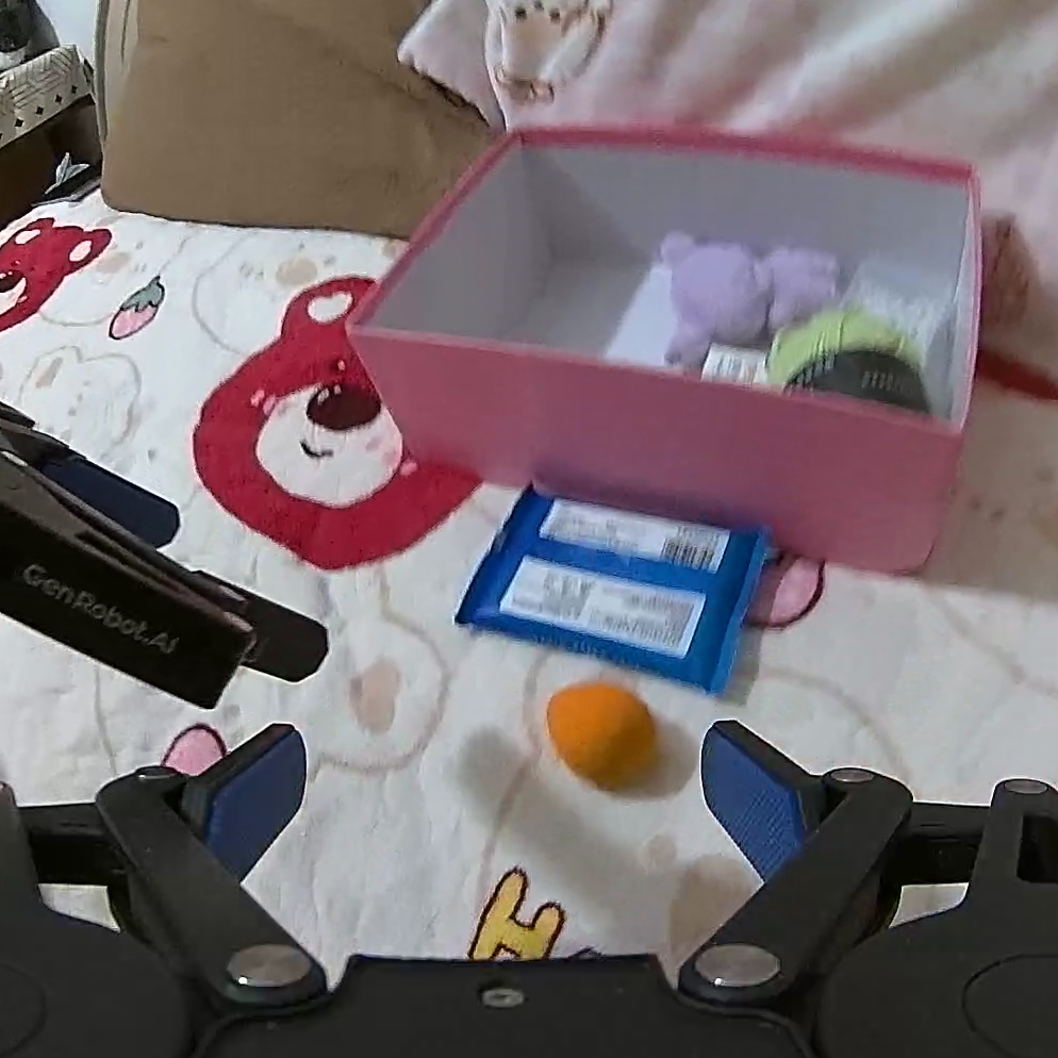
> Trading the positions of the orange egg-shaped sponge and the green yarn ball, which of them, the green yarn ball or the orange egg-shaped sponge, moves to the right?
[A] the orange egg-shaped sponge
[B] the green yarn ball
A
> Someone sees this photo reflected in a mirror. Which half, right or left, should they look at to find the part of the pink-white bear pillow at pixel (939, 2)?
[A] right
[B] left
B
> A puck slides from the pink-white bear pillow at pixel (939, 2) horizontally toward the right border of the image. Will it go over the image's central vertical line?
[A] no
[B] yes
A
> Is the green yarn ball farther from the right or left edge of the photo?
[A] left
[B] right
A
